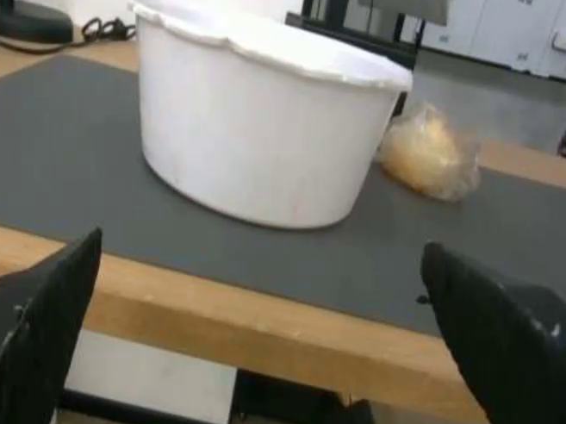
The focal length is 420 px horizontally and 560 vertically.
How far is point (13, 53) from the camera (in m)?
0.54
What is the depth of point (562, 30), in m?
2.51
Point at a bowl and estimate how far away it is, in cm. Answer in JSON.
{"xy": [263, 141], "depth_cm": 27.5}
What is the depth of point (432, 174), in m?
0.42
